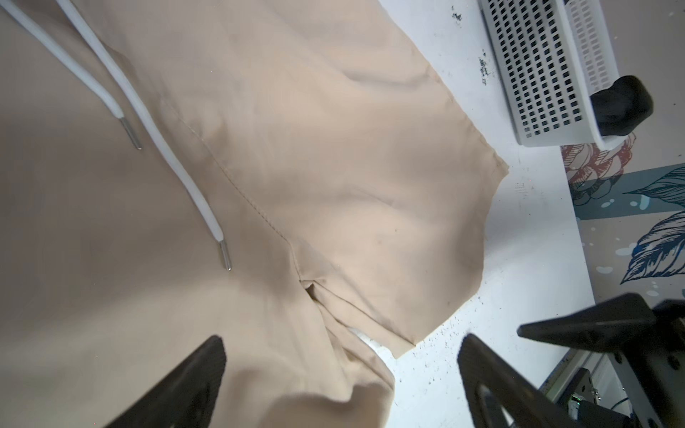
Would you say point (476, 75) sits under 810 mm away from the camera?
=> Yes
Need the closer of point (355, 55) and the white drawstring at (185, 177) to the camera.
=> The white drawstring at (185, 177) sits closer.
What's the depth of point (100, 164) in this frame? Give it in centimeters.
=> Maybe 14.3 cm.
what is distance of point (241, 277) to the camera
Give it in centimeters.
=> It's 17.4 cm away.
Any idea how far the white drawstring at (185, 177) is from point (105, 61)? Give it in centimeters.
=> It's about 8.0 cm.
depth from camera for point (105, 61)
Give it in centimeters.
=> Approximately 15.0 cm.
